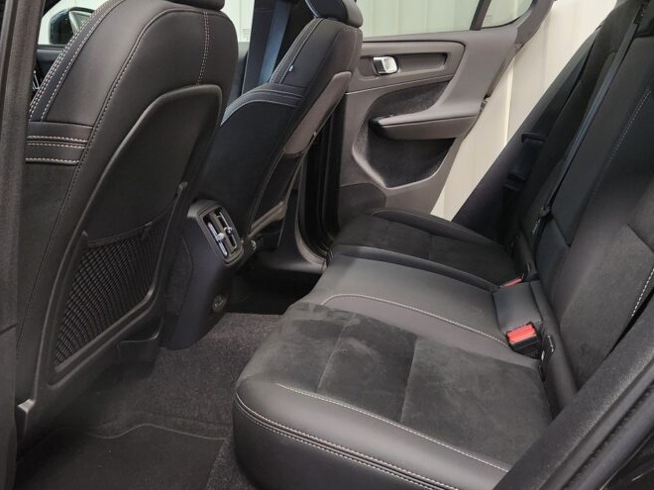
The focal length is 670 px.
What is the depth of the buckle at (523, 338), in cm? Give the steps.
Opposite edges: (505, 340), (541, 340)
Real span: about 6.6 cm
Apparent span = 541 - 505 = 36 px
Depth = focal length * real span / apparent span = 670 * 6.6 / 36 = 122.8 cm
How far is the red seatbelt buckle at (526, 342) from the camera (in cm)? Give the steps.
Opposite edges: (505, 339), (541, 339)
Real span: about 6.6 cm
Apparent span = 541 - 505 = 36 px
Depth = focal length * real span / apparent span = 670 * 6.6 / 36 = 122.8 cm
